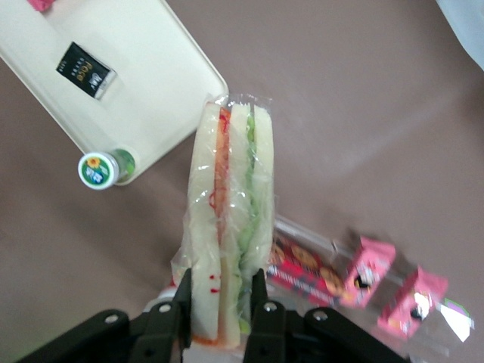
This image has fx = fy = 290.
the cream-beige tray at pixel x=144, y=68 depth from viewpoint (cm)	47.2
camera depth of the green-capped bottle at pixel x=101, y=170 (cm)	42.4
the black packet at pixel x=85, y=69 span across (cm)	4.9
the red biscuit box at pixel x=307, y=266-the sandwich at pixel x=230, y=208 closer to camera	sandwich
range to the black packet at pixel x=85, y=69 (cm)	44.9
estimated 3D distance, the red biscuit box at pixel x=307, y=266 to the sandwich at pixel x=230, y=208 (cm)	31.5
